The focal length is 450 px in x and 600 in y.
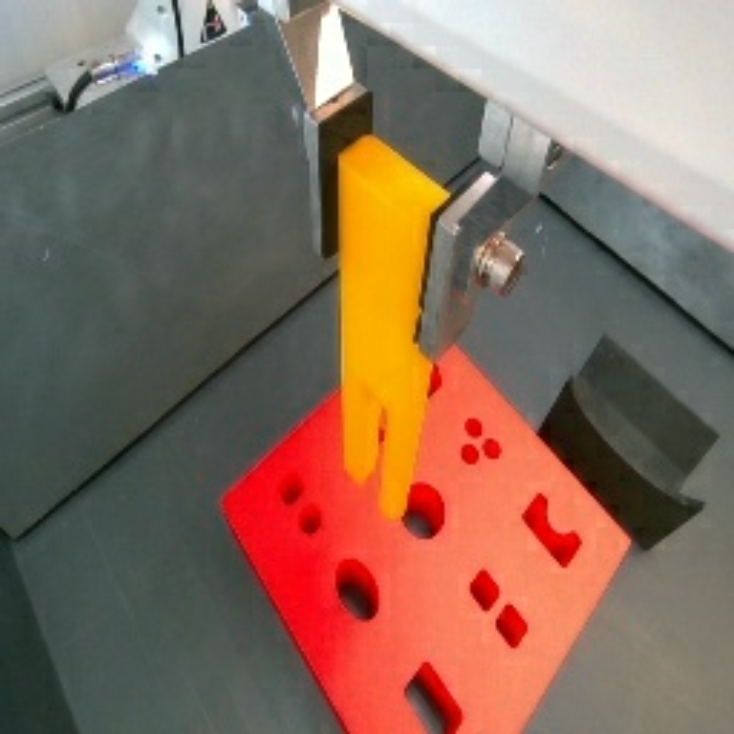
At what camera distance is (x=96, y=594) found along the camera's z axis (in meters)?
0.360

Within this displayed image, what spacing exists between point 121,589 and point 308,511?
0.531 ft

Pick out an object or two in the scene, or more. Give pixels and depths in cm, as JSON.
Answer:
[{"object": "red block", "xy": [316, 589], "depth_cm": 32.2}]

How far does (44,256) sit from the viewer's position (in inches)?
14.32

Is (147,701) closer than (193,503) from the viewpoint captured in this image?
Yes

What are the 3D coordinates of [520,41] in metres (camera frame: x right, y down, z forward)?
(0.025, -0.038, 0.069)

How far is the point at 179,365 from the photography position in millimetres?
429

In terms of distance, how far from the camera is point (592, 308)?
51.7 cm

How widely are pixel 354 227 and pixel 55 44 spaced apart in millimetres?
805

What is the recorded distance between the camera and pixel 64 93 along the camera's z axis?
65.5 centimetres

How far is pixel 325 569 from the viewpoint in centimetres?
32.9

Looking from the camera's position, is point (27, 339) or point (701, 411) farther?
point (701, 411)

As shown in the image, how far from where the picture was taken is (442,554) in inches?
13.27

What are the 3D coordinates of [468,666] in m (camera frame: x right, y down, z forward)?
(0.075, 0.152, 0.304)

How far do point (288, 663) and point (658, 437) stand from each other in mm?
378

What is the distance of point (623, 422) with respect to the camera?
0.446m

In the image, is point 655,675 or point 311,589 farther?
point 655,675

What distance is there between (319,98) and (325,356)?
34.8 cm
